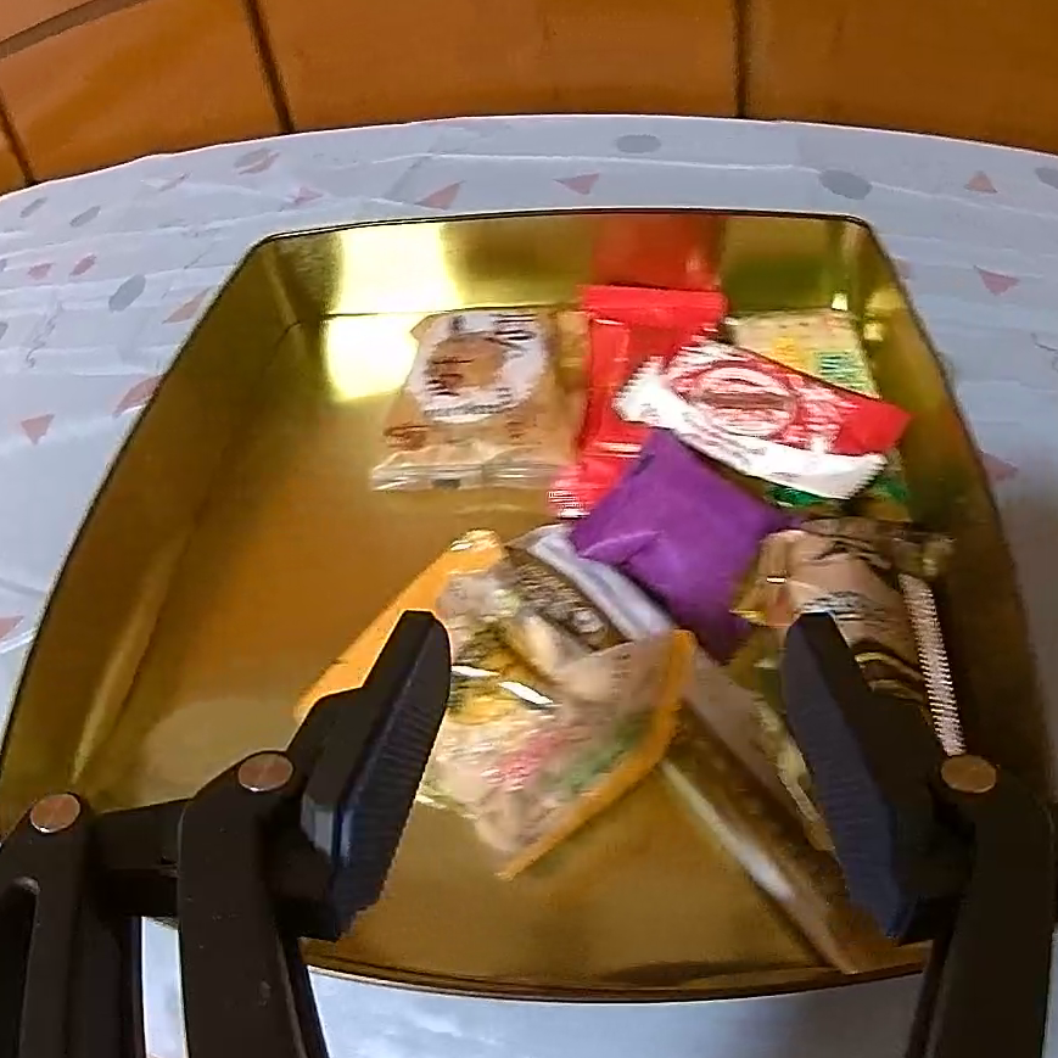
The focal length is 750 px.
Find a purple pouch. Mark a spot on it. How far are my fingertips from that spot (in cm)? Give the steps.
Where the fingertips would meet: at (614, 621), depth ≈ 13.1 cm
Purple pouch: at (681, 530), depth ≈ 22.5 cm
Forward = object depth - fingertip depth = 22.5 - 13.1 = 9.4 cm
Right of the fingertips ≈ 2.0 cm
Down from the fingertips ≈ -0.3 cm
Distance = √(forward² + right² + down²) = √(9.4² + 2.0² + (-0.3)²) = 9.6 cm
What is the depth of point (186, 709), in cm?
21.2
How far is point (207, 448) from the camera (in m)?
0.279
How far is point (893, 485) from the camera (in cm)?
24.9
